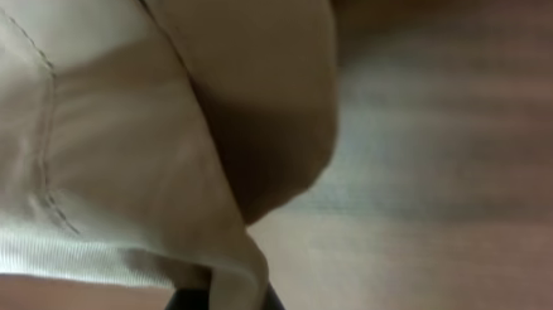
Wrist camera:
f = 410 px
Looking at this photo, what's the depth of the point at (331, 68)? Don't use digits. seven centimetres
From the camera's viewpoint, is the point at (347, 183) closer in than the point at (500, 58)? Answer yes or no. no
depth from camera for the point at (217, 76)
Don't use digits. seven centimetres
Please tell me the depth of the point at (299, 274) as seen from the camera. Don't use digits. fifteen centimetres
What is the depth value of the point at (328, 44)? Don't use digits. seven centimetres
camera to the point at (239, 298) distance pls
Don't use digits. seven centimetres
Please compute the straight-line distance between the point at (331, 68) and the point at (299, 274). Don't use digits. ten centimetres
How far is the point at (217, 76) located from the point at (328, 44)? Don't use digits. two centimetres
